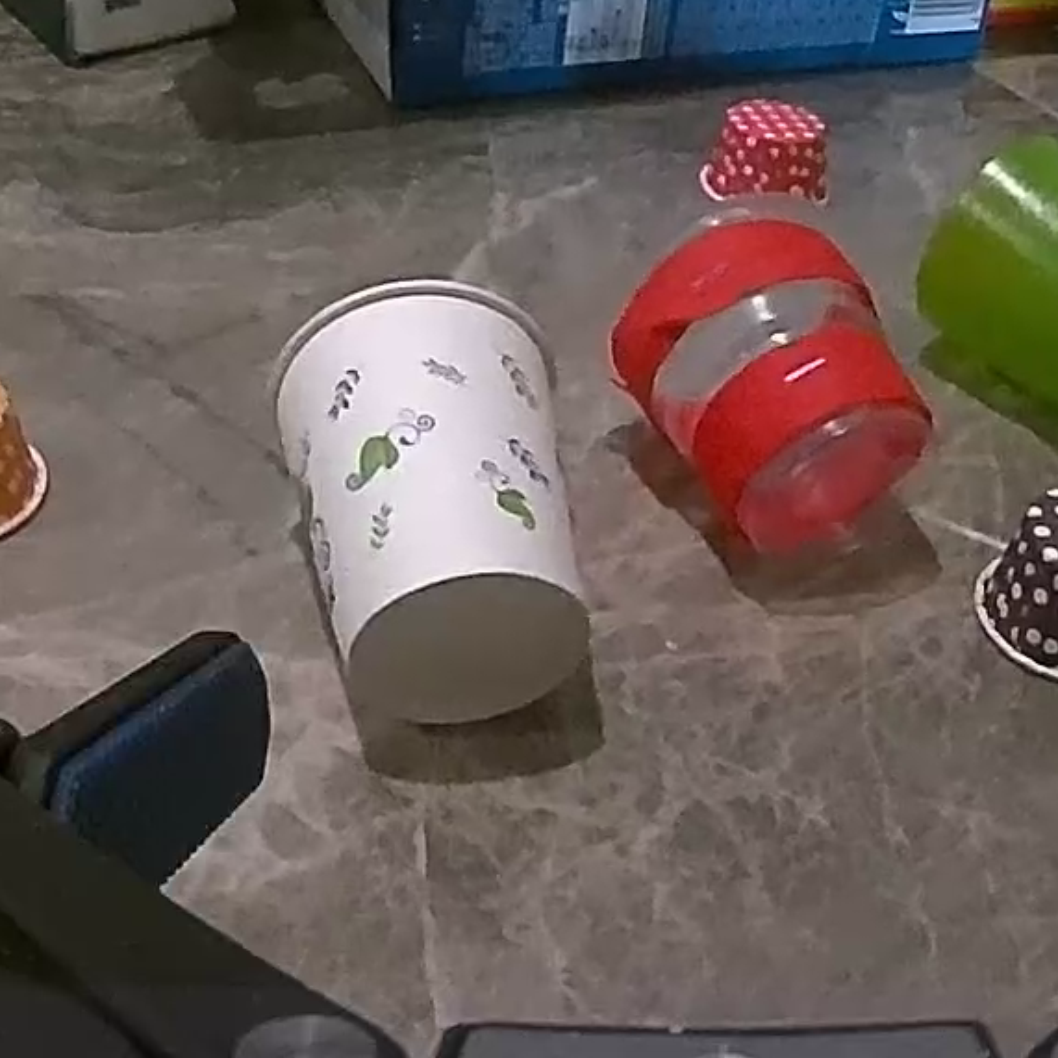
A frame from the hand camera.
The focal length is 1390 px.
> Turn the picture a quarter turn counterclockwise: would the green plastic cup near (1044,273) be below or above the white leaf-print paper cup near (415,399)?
Above
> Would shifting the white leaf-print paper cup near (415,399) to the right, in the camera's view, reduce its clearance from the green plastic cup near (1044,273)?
Yes
